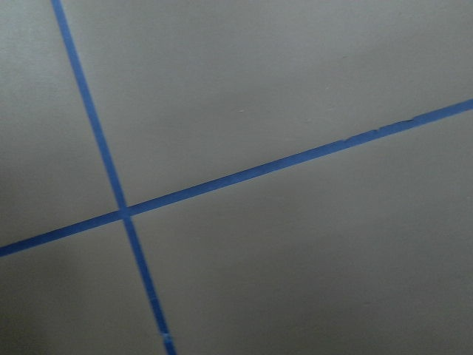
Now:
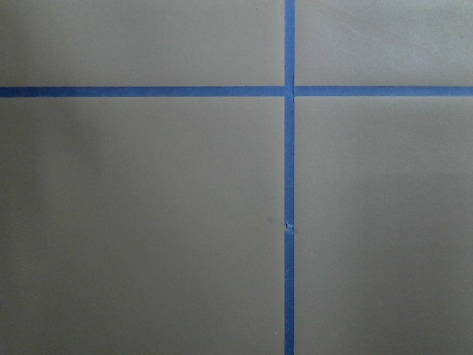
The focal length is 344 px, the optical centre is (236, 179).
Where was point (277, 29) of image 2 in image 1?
[96, 162]
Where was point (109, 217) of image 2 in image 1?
out of view
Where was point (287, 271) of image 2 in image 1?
out of view
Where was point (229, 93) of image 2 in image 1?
[73, 232]
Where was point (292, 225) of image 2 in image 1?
[167, 334]
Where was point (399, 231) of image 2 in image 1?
[268, 310]
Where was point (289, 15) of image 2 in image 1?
[102, 146]
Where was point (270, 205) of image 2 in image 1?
[142, 321]
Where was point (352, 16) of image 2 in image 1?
[159, 128]
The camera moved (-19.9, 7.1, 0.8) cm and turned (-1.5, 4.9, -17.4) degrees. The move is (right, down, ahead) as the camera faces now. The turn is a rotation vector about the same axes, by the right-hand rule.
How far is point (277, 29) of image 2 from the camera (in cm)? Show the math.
Match in image 1: (96, 162)
Lens distortion: small
Without the rotation = (96, 162) rotated by (1.5, -4.9, 17.4) degrees = (74, 105)
Disparity in x = 74 − 277 = -203 px
Pixels from centre = 74 − 236 = -162 px
Depth = (focal length × move right − pixels from centre × move ahead) / disparity = (344 × (-19.9) − (-162) × 0.8) / (-203) = (-6845.6 − (-129.6)) / (-203) = -6716 / (-203) = 33.1 cm
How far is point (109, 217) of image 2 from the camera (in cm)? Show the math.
Match in image 1: out of view, so can't triangulate
Depth by eye ≈ 33.6 cm
